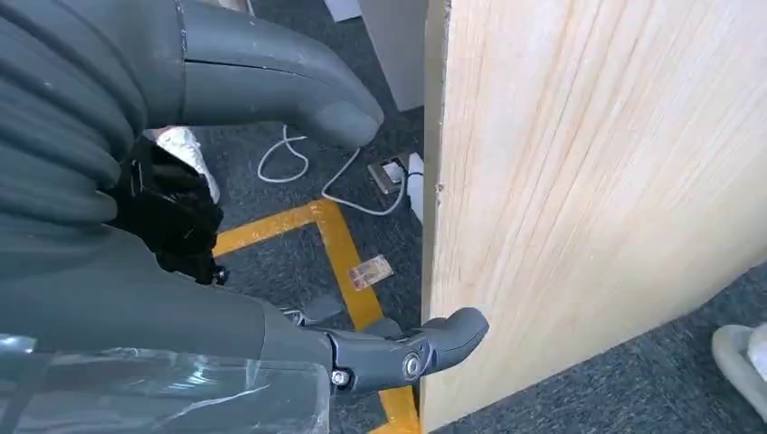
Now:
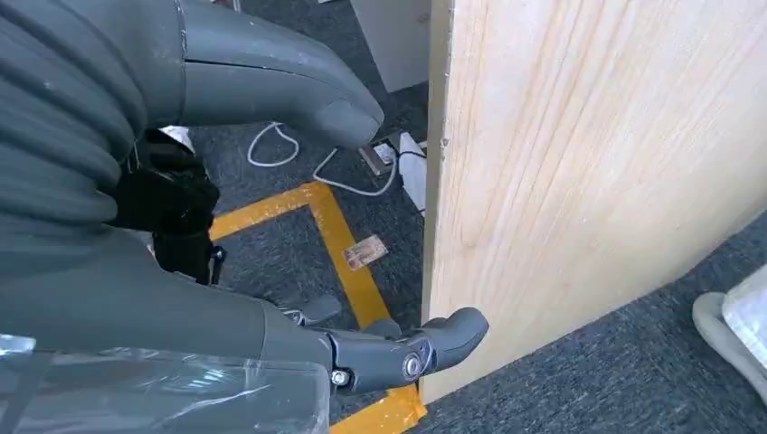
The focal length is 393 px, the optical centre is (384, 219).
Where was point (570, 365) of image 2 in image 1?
[577, 398]
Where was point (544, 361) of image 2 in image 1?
[550, 392]
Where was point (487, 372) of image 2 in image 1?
[491, 402]
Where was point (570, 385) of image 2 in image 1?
[577, 419]
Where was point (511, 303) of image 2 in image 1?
[515, 336]
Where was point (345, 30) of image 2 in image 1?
[359, 49]
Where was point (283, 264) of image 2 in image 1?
[288, 281]
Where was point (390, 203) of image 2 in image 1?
[397, 223]
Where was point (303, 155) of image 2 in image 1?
[312, 172]
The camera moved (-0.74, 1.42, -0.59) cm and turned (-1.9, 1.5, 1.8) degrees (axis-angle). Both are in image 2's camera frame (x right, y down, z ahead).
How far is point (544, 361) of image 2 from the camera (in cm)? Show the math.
In image 1: (550, 392)
Lens distortion: small
Corrected for the turn = (550, 392) rotated by (1.9, -1.5, -1.8) degrees = (541, 370)
Shift in y = 370 − 361 = 9 px, too small to triangulate
Depth by eye ≈ 70.6 cm
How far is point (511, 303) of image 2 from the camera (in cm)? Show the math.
In image 1: (515, 336)
Lens distortion: small
Corrected for the turn = (515, 336) rotated by (1.9, -1.5, -1.8) degrees = (506, 317)
Shift in y = 317 − 303 = 14 px
Pixels from centre = 317 − 219 = 98 px
Depth = (focal length × move down − pixels from centre × move ahead) / shift = (393 × 1.42 − 98 × (-0.59)) / 14 = (558.06 − (-57.82)) / 14 = 615.88 / 14 = 44.0 cm
